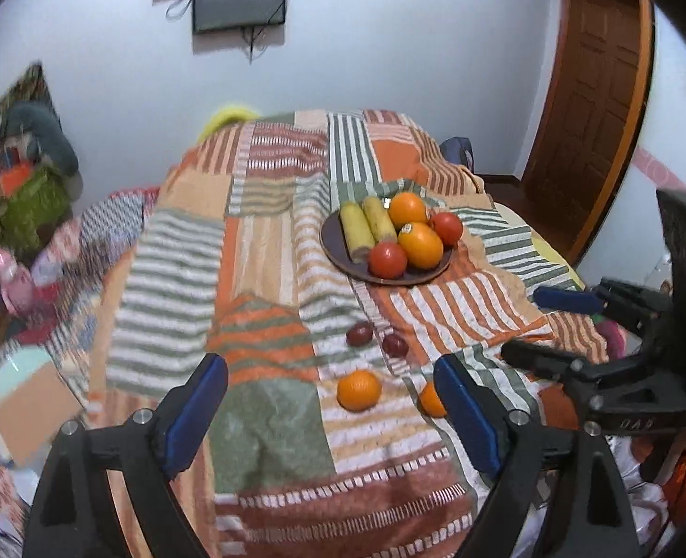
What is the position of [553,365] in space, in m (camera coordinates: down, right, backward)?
(0.044, 0.110, -0.116)

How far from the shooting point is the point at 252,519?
0.522ft

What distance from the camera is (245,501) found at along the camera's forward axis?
171mm

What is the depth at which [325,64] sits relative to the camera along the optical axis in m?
1.109

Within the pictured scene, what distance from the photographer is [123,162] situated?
1.042 meters

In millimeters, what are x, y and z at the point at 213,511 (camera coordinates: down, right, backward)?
(186, -101, -158)

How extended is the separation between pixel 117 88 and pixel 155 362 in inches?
53.59

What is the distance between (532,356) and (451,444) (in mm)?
104

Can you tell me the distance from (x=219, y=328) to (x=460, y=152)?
5.264 ft

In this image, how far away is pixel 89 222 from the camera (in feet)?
1.977

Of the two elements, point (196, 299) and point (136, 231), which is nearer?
point (196, 299)

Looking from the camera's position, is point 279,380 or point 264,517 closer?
point 264,517

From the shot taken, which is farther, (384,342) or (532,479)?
(384,342)

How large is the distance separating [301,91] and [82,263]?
3.874 feet

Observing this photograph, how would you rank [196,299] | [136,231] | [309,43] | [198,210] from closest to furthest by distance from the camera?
[196,299] → [198,210] → [136,231] → [309,43]

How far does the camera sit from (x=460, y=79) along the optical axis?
1.330 m

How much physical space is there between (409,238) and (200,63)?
49.77 inches

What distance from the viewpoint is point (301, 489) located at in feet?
0.592

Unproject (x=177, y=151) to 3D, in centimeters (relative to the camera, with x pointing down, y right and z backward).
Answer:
(-62.3, -79.8, -114.8)

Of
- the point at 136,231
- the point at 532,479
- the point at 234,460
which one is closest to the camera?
the point at 532,479

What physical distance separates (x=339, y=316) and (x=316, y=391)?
0.098m

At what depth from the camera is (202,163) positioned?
0.483 m

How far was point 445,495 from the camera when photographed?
15.7 centimetres
